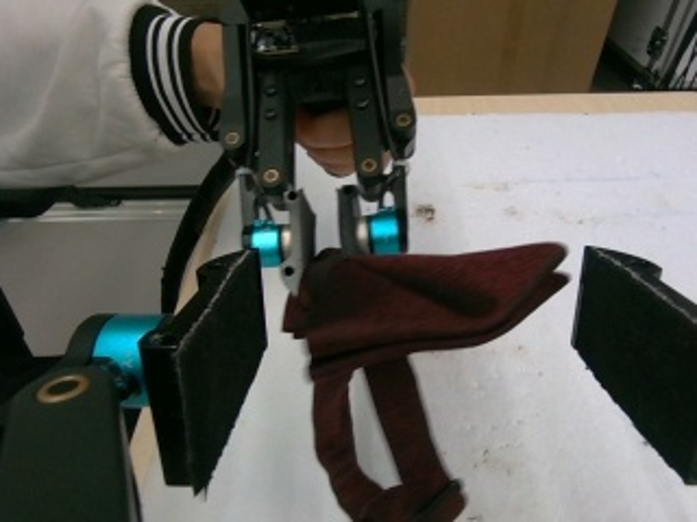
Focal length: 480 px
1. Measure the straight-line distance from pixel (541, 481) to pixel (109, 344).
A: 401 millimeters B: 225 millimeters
B
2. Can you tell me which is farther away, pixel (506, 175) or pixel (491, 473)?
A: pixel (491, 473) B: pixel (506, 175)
B
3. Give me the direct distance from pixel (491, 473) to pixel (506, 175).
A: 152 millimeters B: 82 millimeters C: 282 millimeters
C
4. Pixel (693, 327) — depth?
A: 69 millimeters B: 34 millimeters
A
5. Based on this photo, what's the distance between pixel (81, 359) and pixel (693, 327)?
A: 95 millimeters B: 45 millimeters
A
